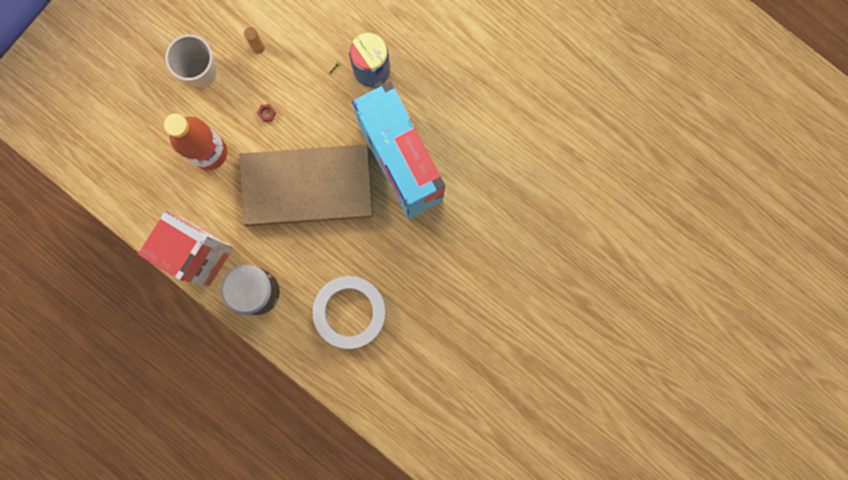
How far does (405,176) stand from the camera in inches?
58.69

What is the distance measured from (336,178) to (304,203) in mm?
64

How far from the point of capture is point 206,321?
2477mm

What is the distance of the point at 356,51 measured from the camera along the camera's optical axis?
1.576m

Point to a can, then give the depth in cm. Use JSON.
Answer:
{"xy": [250, 290], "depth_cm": 155.6}

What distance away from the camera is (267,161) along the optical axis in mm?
1652

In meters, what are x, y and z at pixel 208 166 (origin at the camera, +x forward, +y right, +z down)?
(1.645, -0.338, -0.115)

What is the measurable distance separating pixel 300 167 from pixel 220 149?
126mm

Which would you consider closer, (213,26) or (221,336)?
(213,26)

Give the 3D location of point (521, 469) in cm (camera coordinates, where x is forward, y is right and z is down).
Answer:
(164.4, 15.3, 35.9)

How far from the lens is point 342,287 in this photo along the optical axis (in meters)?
1.643

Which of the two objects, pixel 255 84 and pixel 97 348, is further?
pixel 97 348

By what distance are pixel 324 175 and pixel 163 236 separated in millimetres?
295

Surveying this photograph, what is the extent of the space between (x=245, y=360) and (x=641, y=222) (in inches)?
45.15

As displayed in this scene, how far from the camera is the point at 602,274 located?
167.0 cm

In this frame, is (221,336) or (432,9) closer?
(432,9)

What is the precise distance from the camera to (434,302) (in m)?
1.665

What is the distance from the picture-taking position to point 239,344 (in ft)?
8.113
